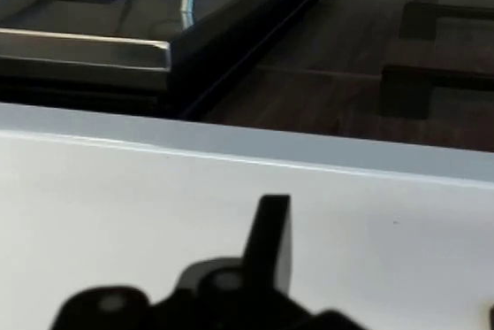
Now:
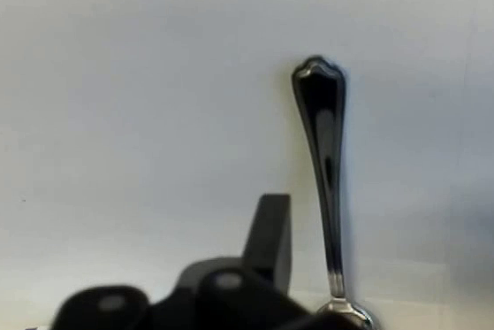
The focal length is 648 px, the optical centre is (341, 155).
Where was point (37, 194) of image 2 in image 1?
out of view
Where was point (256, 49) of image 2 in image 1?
[470, 292]
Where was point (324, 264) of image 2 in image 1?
out of view
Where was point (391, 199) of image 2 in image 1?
out of view
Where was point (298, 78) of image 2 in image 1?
out of view
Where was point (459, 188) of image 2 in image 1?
out of view
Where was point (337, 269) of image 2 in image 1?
out of view
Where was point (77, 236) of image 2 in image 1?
out of view
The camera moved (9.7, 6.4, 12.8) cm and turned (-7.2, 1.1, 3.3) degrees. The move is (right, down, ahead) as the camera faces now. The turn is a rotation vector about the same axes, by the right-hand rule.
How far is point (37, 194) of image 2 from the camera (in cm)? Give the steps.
In image 1: out of view, so can't triangulate
Estimated depth ≈ 27.9 cm
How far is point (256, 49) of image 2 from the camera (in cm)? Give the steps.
In image 1: (470, 292)
Lens distortion: small
With the camera's turn undone = (470, 292) rotated by (7.2, -1.1, -3.3) degrees = (460, 201)
Shift in x = 460 - 256 = 204 px
Pixels from centre = 460 - 341 = 119 px
Depth = (focal length * move right - pixels from centre * move ahead) / shift = (648 * 9.7 - 119 * 12.8) / 204 = (6285.6 - 1523.2) / 204 = 4762.4 / 204 = 23.3 cm
